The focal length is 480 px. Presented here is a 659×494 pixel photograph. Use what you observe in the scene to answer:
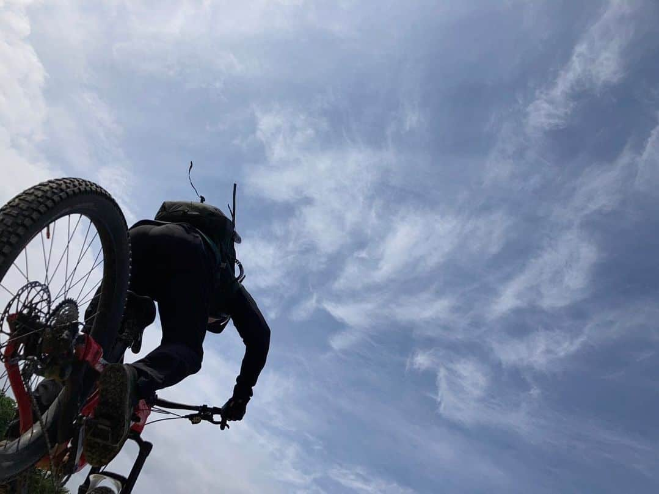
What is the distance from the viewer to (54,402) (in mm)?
3577

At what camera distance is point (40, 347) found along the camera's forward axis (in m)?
3.00

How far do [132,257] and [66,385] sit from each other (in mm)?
1268

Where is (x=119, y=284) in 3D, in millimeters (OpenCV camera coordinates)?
(-1678, 295, 3839)

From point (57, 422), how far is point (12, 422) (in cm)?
34

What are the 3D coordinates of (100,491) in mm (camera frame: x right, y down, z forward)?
(-1847, 1957, 3880)

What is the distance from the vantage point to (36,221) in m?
2.83

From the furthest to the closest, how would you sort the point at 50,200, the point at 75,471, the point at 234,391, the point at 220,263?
1. the point at 234,391
2. the point at 220,263
3. the point at 75,471
4. the point at 50,200

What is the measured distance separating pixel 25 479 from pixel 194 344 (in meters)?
1.46

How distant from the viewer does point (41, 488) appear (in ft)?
11.3

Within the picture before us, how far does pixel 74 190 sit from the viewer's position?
10.3 ft

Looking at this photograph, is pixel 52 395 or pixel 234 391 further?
pixel 234 391

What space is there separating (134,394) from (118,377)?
20 centimetres

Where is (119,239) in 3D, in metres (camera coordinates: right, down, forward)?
(-1.64, -0.06, 3.76)

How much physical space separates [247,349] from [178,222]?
167cm

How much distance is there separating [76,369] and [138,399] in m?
0.50

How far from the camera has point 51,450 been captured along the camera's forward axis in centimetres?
341

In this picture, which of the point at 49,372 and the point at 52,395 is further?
the point at 52,395

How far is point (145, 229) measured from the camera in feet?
14.3

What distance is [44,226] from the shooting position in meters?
2.93

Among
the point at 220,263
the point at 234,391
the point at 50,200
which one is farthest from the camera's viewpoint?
the point at 234,391

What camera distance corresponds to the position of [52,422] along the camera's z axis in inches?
137

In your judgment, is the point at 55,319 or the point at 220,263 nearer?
the point at 55,319
